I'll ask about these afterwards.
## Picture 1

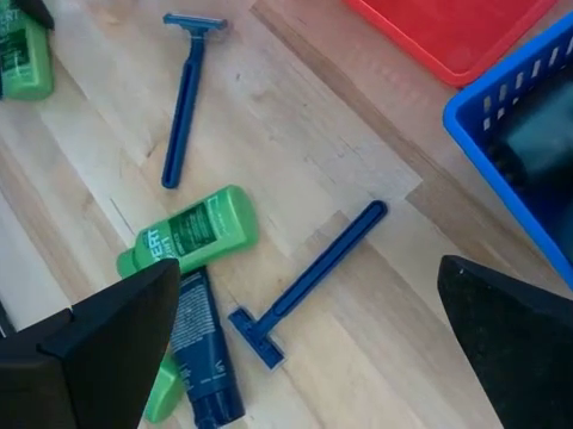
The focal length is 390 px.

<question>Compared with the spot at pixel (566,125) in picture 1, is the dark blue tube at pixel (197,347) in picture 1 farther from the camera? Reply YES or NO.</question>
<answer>YES</answer>
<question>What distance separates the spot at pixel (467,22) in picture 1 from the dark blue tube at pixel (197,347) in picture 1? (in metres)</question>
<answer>0.234</answer>
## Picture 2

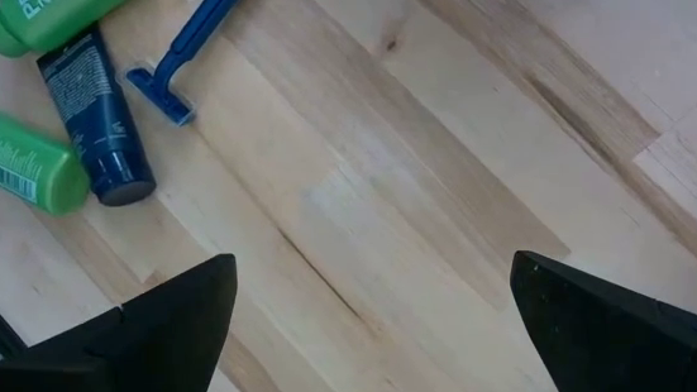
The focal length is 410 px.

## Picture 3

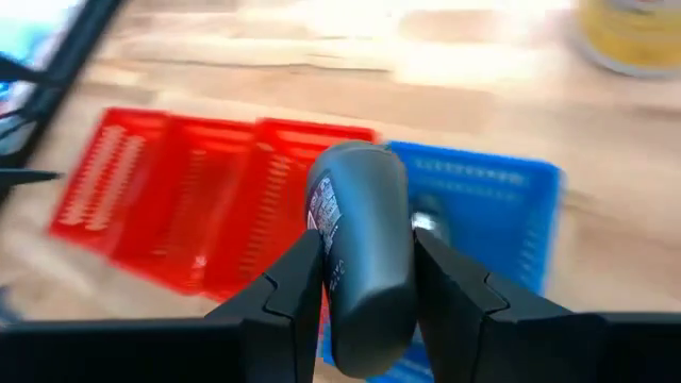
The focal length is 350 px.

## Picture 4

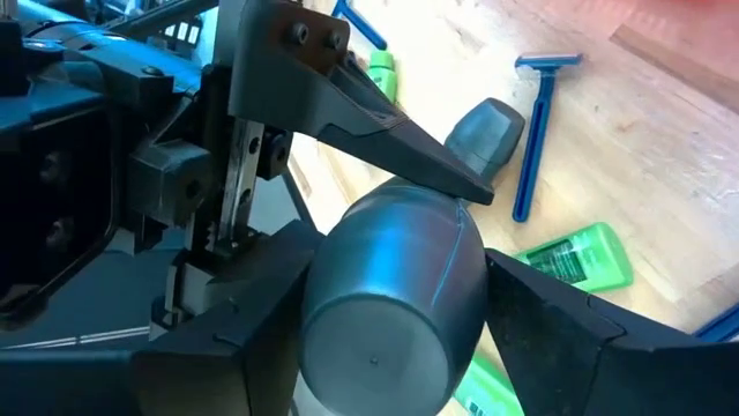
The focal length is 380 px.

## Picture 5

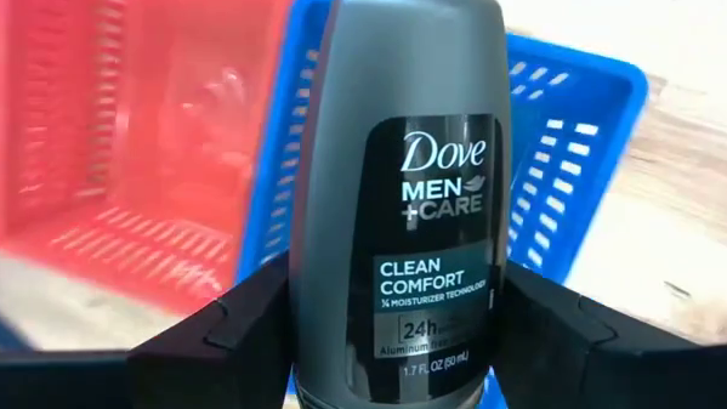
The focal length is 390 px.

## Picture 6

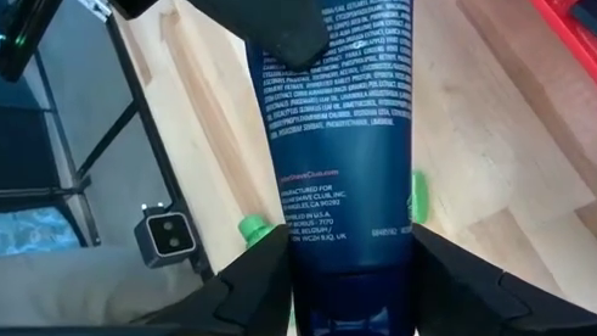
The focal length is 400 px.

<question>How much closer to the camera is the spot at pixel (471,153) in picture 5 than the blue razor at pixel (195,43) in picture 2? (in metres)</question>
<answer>0.132</answer>
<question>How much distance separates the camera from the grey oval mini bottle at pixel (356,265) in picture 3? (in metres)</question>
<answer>0.085</answer>
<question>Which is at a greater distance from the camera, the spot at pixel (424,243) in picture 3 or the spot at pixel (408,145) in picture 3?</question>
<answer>spot at pixel (408,145) in picture 3</answer>
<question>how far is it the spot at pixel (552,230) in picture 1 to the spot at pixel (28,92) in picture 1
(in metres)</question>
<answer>0.362</answer>
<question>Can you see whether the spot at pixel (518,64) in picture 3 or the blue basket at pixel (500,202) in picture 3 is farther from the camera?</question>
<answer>spot at pixel (518,64) in picture 3</answer>
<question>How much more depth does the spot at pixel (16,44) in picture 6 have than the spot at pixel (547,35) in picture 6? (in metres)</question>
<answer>0.432</answer>
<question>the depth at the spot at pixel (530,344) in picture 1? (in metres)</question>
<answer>0.080</answer>
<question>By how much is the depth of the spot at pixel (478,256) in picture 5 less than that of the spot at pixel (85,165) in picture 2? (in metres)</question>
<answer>0.129</answer>
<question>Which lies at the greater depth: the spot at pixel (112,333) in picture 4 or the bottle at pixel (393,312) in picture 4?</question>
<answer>spot at pixel (112,333) in picture 4</answer>
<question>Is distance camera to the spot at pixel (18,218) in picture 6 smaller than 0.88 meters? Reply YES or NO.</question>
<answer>NO</answer>
